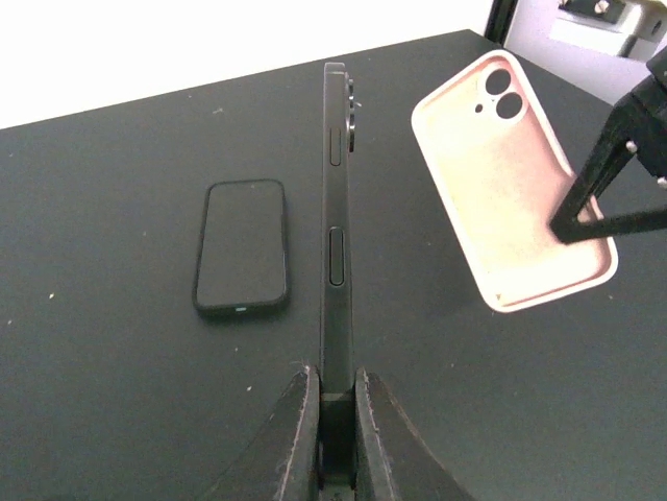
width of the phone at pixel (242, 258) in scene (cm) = 7
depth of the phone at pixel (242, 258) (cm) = 34
